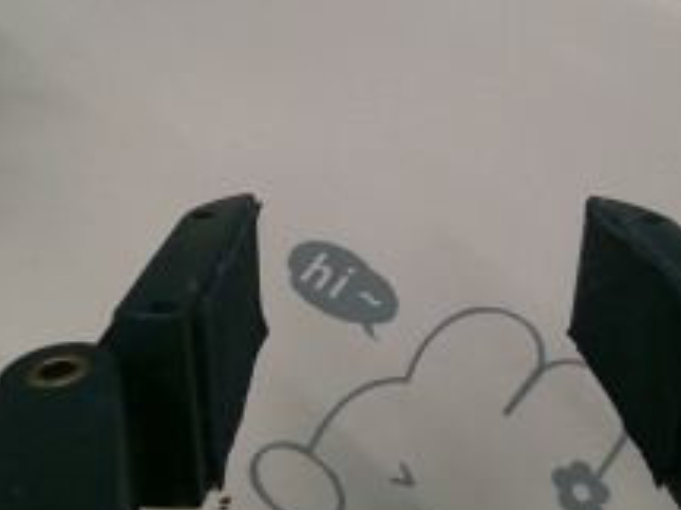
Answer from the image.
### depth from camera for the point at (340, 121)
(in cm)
20.8cm

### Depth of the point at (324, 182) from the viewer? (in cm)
19.5cm

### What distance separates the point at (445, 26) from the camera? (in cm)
23.4cm

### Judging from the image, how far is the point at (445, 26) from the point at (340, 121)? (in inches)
2.3in

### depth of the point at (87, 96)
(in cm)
21.8cm

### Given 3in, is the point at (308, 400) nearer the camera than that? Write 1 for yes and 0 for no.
0

